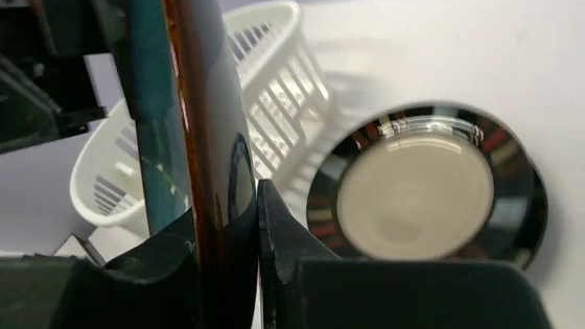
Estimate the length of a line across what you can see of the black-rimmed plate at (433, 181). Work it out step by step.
Actual size ~ 22.6 cm
Edges: (316, 175), (544, 189)
Apparent size = sqrt((544 - 316)**2 + (189 - 175)**2) = 228 px
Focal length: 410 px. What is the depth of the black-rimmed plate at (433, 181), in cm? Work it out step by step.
Distance = focal length * actual size / apparent size = 410 * 22.6 / 228 = 40.6 cm
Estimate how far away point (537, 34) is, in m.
0.497
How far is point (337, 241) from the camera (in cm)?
42.7
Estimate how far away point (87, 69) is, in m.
0.285
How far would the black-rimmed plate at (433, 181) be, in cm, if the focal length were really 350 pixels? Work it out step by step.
Distance = focal length * actual size / apparent size = 350 * 22.6 / 228 = 34.7 cm
